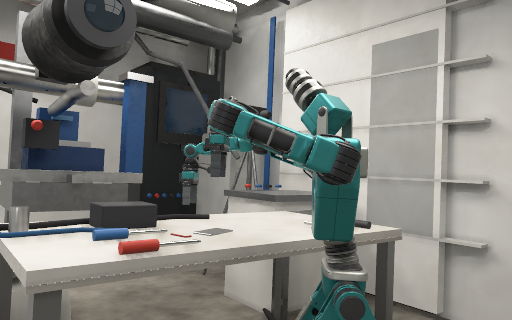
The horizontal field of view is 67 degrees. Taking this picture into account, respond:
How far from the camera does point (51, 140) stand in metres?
2.330

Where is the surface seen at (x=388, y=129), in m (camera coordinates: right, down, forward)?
(1.136, -0.261, 3.344)

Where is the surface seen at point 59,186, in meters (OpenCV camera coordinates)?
(-1.175, 0.158, 2.332)

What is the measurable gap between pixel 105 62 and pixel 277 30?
122.26 inches

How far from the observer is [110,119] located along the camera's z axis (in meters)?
4.773

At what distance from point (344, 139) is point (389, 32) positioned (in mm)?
2795

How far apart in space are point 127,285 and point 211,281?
764mm

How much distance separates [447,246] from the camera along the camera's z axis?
9.941 ft

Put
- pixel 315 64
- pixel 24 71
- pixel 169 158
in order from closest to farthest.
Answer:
1. pixel 24 71
2. pixel 315 64
3. pixel 169 158

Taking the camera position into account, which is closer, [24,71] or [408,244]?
[24,71]

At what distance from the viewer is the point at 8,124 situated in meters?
4.096

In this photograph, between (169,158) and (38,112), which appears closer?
(38,112)

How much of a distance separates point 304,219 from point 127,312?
1499 mm

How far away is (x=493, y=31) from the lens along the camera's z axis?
9.376 ft

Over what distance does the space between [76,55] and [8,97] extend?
2.821 m

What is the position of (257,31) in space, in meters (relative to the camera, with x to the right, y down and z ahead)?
(0.019, -1.646, 4.996)

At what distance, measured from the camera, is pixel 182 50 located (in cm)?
539.8

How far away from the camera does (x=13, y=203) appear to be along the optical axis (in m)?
2.182

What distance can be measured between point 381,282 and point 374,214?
4.239ft

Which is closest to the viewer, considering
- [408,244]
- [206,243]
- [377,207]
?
[206,243]

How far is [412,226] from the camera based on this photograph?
3132 millimetres

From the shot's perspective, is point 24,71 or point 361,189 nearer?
point 24,71

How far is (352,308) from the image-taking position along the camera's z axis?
3.249ft
